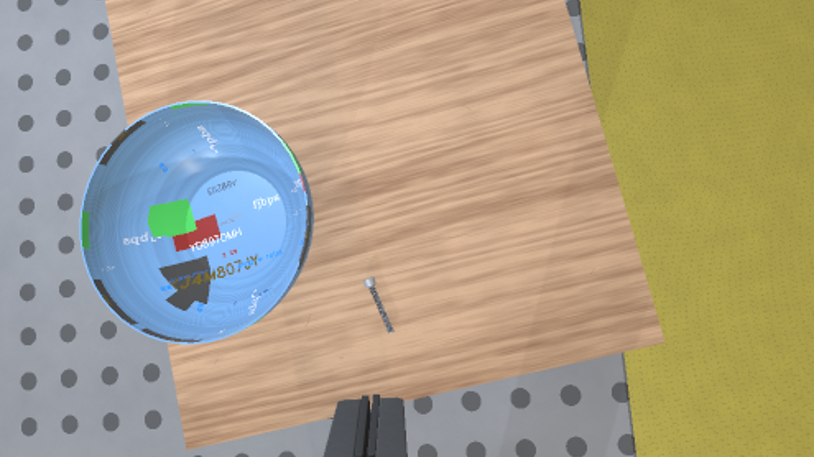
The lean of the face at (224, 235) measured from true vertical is 90°.
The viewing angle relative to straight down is 10°.
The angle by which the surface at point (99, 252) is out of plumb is 11°.
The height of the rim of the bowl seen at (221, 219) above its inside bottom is 6 cm.
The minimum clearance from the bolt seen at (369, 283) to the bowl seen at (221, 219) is 4 cm.
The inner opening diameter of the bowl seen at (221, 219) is 14 cm.
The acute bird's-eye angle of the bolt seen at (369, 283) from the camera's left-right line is 65°.
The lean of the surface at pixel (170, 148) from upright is 34°.
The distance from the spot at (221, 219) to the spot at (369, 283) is 11 cm.
